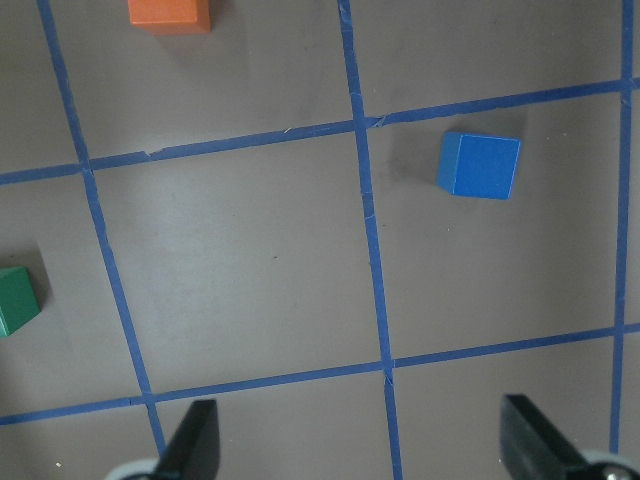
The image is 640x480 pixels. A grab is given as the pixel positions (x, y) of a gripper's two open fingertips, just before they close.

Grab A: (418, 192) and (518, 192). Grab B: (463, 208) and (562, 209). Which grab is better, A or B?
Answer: A

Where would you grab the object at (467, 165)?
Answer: [[433, 131], [516, 184]]

